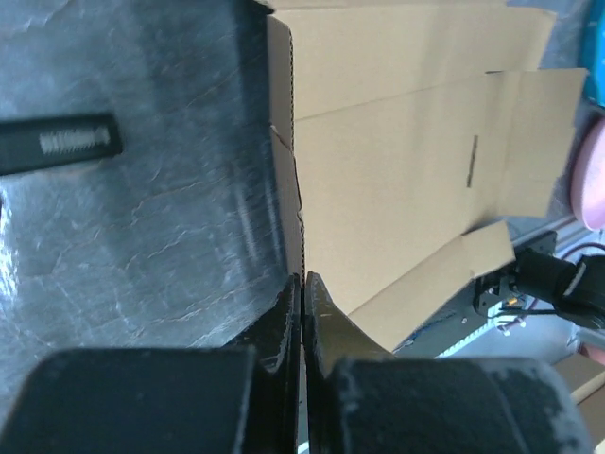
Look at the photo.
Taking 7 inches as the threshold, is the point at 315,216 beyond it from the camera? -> yes
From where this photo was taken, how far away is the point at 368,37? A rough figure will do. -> about 11 inches
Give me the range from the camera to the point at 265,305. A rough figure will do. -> about 12 inches
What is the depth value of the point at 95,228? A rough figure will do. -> about 9 inches
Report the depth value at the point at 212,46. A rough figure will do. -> about 9 inches
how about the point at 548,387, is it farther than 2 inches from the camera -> no
